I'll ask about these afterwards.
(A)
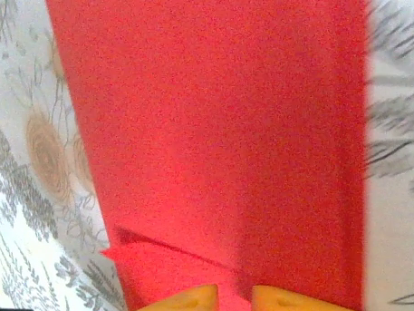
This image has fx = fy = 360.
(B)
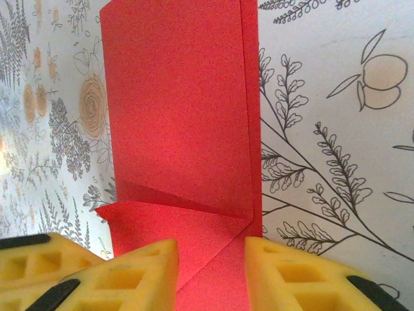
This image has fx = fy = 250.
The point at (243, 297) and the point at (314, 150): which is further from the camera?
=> the point at (243, 297)
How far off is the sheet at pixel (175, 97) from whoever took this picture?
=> 113mm
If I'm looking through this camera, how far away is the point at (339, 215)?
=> 73mm
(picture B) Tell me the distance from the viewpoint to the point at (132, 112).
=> 136mm
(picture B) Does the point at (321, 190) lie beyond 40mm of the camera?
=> yes
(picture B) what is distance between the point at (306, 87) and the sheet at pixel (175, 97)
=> 59mm
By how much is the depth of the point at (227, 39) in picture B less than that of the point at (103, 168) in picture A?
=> 38mm
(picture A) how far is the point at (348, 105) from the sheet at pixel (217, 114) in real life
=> 32mm
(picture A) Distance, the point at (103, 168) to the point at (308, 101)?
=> 86mm
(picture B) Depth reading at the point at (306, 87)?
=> 75mm
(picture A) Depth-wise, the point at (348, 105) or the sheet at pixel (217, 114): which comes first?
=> the point at (348, 105)
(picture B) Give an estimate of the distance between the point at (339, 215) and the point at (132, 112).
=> 110mm
